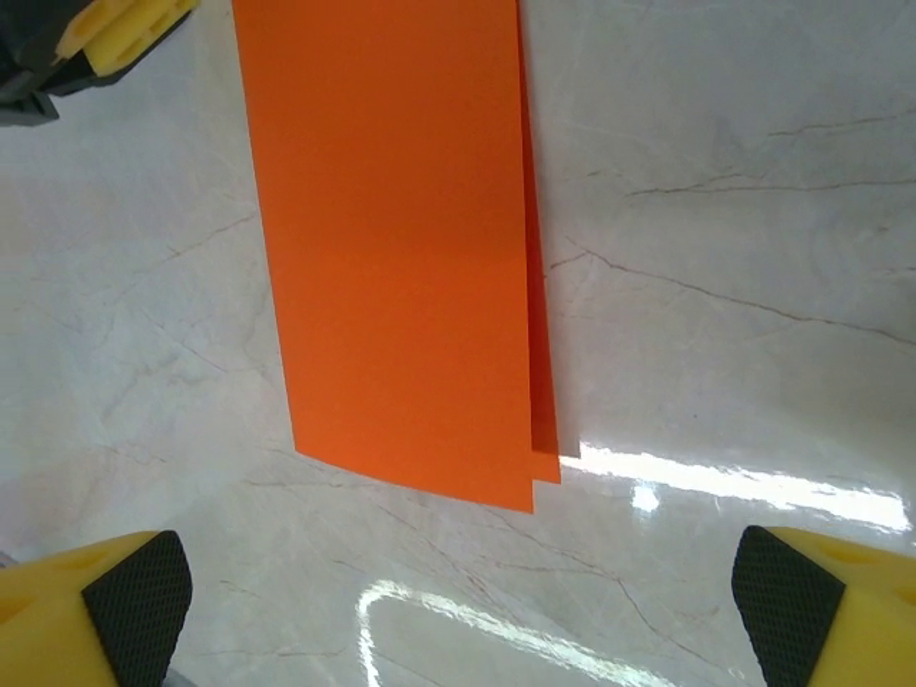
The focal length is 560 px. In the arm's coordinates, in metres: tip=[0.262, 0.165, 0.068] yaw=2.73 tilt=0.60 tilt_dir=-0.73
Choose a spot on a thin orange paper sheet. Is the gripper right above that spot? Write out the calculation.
Thin orange paper sheet: at (390, 128)
Spot straight below the gripper: (588, 427)
Gap right in the image ≈ -0.057 m
Gap up in the image ≈ 0.074 m
Image right, in the arm's axes = (cos(yaw), sin(yaw)) = (cos(2.73), sin(2.73)) = (-0.916, 0.400)
Image up, in the arm's axes = (-sin(yaw), cos(yaw)) = (-0.400, -0.916)
Move = gap right * image right + gap up * image up = -0.057 * (-0.916, 0.400) + 0.074 * (-0.400, -0.916) = (0.023, -0.091) m
Goal = tip + move = (0.262, 0.165) + (0.023, -0.091) = (0.285, 0.074) m
Length of the move = sqrt(0.023^2 + (-0.091)^2) = 0.094 m
Lined up (within 0.02 m)? 0.094 >= 0.02, so no
